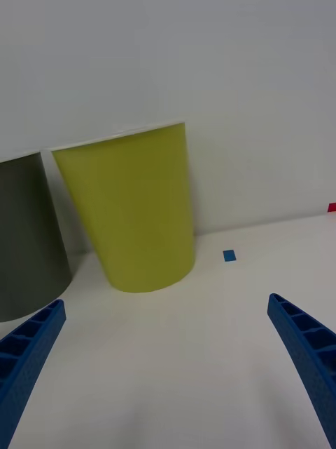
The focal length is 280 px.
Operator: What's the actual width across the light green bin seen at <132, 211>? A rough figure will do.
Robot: 6in
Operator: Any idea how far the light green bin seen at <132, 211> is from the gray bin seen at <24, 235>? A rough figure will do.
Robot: 7in
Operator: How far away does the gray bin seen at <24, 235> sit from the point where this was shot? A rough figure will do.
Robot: 15in
